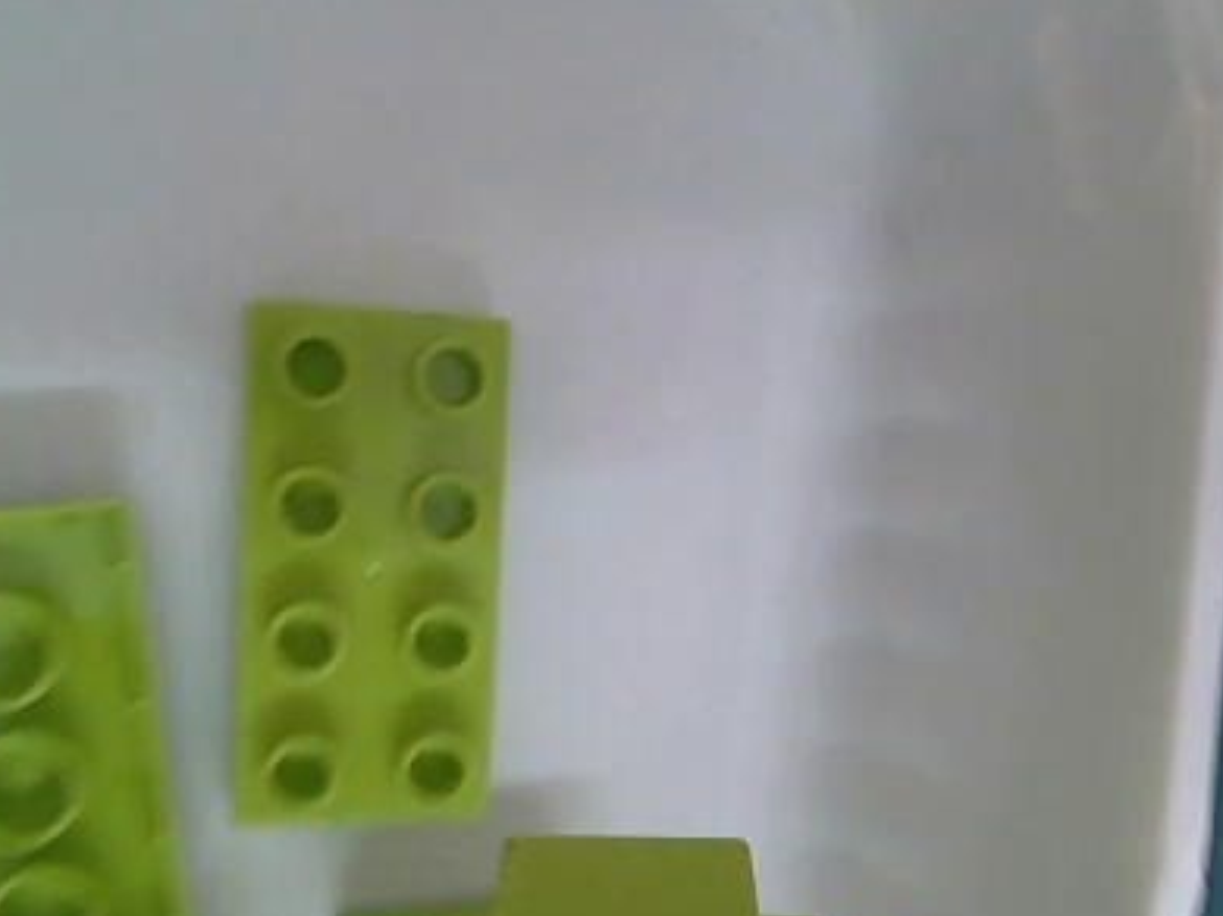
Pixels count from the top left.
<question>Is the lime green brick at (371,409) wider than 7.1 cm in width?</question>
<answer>no</answer>
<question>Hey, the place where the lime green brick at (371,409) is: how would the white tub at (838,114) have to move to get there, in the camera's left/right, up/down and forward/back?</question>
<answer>left 6.0 cm, down 4.3 cm, back 2.2 cm</answer>
